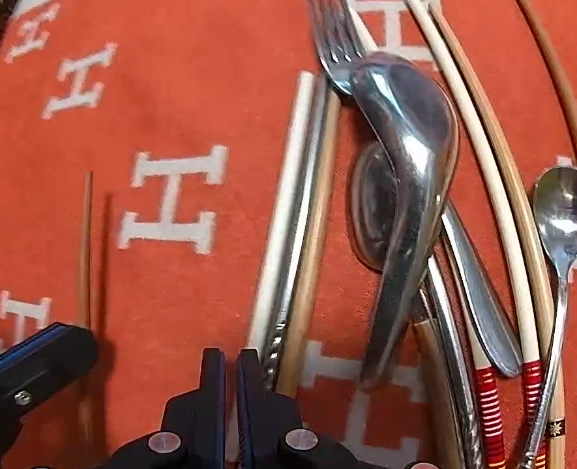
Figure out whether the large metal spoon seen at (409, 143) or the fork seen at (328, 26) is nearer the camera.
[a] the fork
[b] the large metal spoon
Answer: [b]
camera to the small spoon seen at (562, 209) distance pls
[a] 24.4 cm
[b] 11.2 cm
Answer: [b]
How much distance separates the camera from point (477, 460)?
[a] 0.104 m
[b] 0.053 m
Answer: [a]
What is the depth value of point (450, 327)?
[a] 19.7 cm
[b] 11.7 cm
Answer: [b]
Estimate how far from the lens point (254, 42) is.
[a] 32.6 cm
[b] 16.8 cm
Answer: [b]
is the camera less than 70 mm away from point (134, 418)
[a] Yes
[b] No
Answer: [b]
